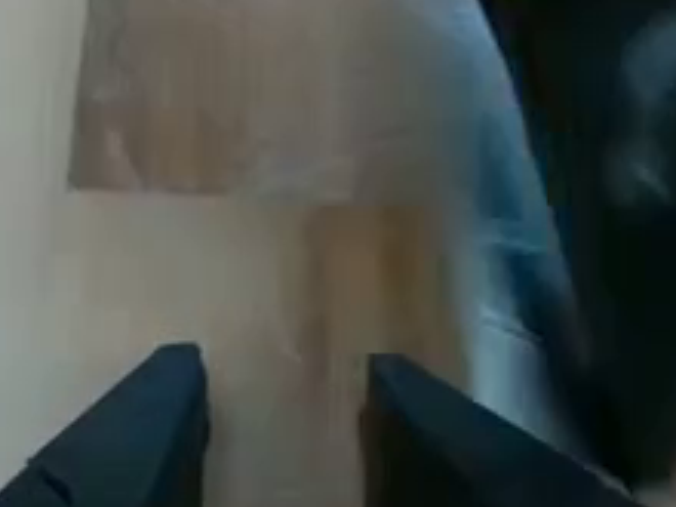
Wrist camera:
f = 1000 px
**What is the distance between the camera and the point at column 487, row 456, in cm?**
8.0

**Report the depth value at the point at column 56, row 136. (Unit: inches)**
4.4

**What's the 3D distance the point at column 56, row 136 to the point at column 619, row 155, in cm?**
6.2

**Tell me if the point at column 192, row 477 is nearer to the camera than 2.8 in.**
no

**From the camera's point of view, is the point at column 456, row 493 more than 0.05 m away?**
yes

